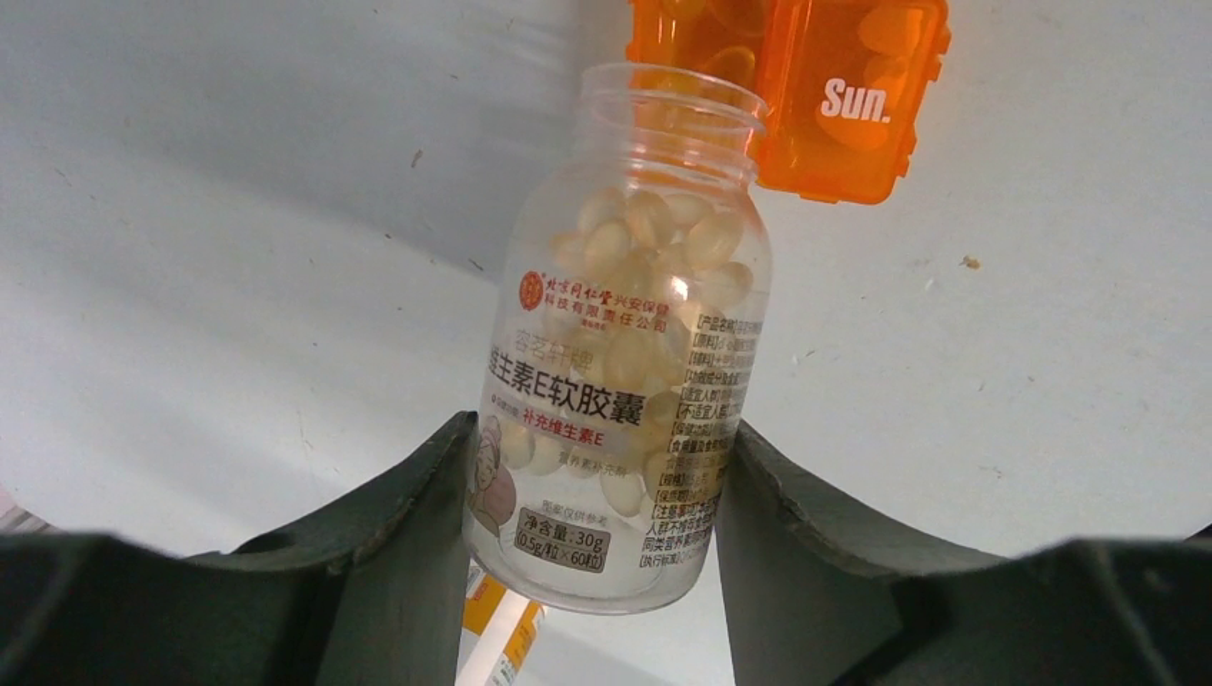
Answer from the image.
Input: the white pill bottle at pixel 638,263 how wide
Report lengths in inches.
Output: Approximately 1.8 in.
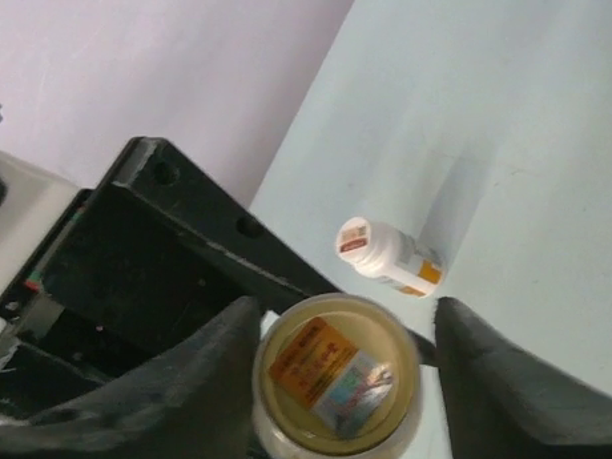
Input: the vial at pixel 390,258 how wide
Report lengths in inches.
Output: Approximately 1.8 in.
